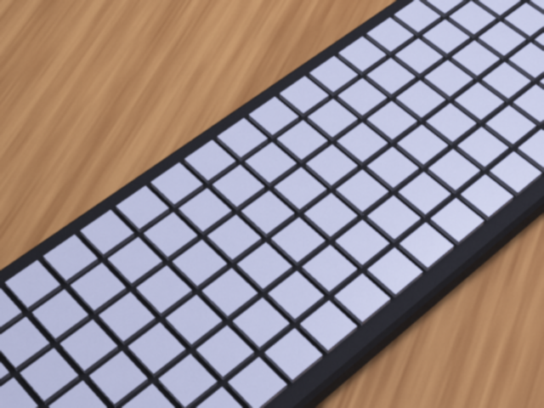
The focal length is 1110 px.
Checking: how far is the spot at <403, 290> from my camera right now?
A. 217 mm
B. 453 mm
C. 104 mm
B. 453 mm
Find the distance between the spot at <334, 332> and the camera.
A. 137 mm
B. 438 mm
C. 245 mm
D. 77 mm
B. 438 mm
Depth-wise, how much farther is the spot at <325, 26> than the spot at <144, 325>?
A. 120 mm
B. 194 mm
A. 120 mm
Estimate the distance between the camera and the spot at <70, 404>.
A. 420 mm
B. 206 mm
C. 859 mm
A. 420 mm
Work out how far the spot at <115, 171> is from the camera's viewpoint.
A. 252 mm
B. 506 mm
B. 506 mm
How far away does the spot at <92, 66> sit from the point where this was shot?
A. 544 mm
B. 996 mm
A. 544 mm
